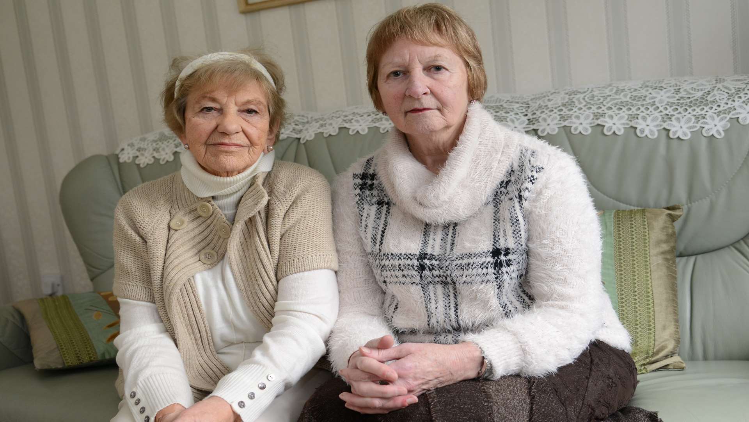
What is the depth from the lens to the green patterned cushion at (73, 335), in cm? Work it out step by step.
Edge pixels: (13, 306), (118, 306)
Actual size across the line of sight ≈ 30.9 cm
Apparent size = 118 - 13 = 105 px
Focal length ≈ 600 px
Distance = focal length * actual size / apparent size = 600 * 30.9 / 105 = 176.6 cm
